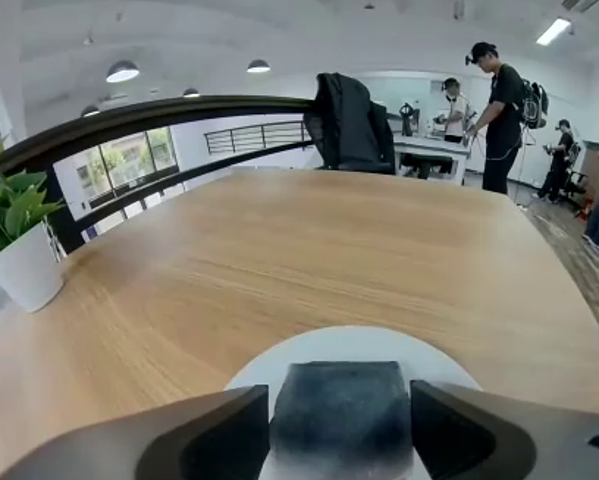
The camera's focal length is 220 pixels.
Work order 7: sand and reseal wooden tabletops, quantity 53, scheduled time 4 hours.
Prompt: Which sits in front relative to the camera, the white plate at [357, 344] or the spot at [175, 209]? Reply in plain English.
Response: The white plate at [357, 344], it seems.

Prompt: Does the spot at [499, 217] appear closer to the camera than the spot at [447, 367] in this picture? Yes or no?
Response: No.

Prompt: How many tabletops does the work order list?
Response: The work order lists 53 tabletops.

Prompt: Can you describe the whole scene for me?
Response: A wooden table fills most of the view, with a dark-topped block on a white plate between the gripper's jaws and a potted green plant at the left. Behind the table there is a dark jacket or bag by a black railing, and windows on the left. On the right, several people in a bright white room are standing, some wearing caps and at least one wearing a backpack.

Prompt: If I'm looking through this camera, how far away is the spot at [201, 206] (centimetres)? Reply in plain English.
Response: That's 49 cm.

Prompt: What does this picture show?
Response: It shows a gripper's view of a dark-topped block on a white plate on a wooden table, with people standing in a bright room in the background.

